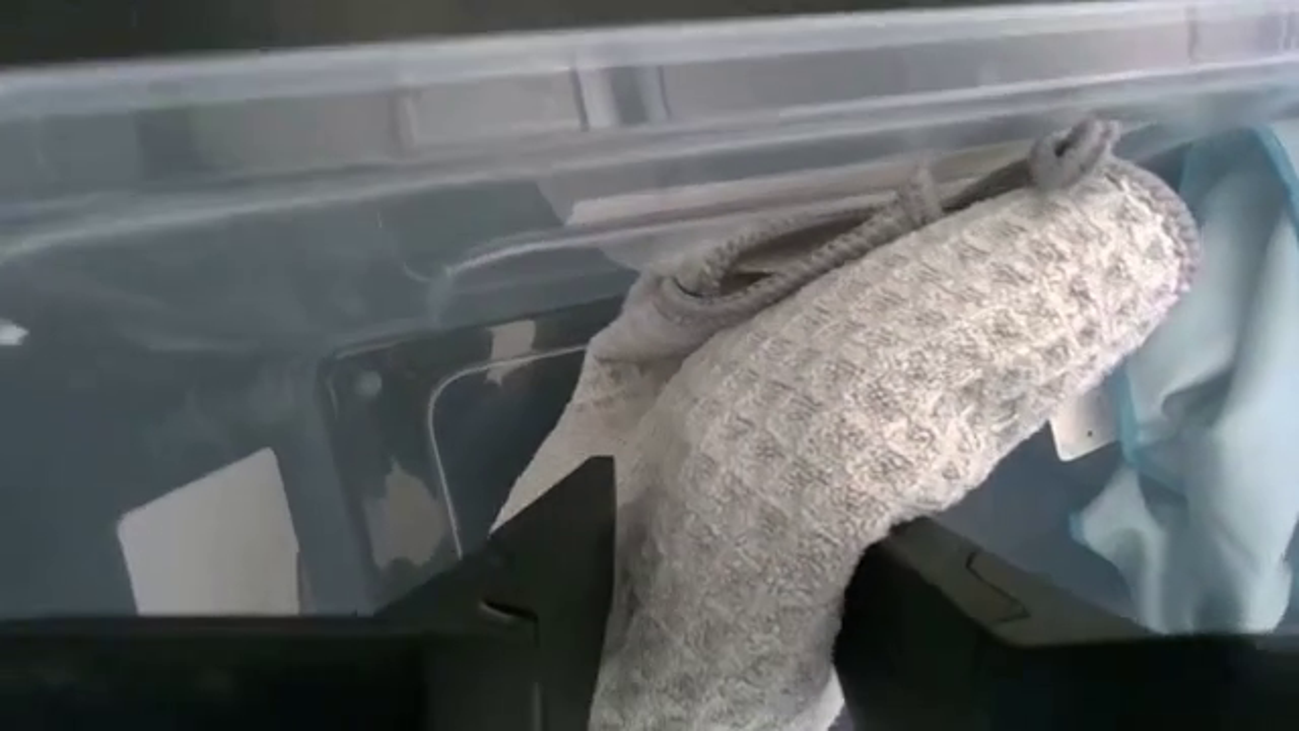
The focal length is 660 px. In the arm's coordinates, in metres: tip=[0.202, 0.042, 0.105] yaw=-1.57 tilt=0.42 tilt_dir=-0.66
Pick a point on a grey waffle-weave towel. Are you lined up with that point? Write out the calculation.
Grey waffle-weave towel: at (873, 386)
Going straight down, the gripper lands at: (718, 480)
Gap right in the picture: about 0.010 m
Gap up in the picture: about 0.017 m
Picture right, in the arm's axes = (cos(yaw), sin(yaw)) = (cos(-1.57), sin(-1.57)) = (0.001, -1.000)
Picture up, in the arm's axes = (-sin(yaw), cos(yaw)) = (1.000, 0.001)
Move = gap right * picture right + gap up * picture up = 0.010 * (0.001, -1.000) + 0.017 * (1.000, 0.001) = (0.017, -0.010) m
Target = tip + move = (0.202, 0.042) + (0.017, -0.010) = (0.219, 0.032) m
Length of the move = sqrt(0.017^2 + (-0.010)^2) = 0.01972 m
Lined up (within 0.02 m)? 0.01972 < 0.02, so yes
